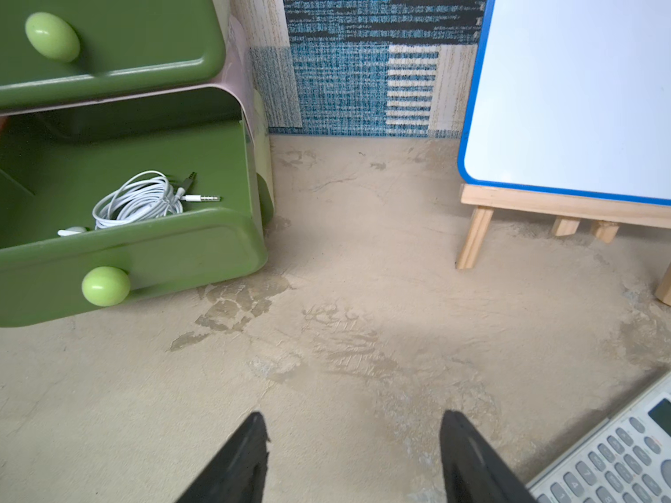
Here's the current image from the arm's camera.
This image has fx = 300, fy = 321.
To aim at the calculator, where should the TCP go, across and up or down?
Approximately 201mm to the right and 108mm down.
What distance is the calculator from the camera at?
Depth: 190mm.
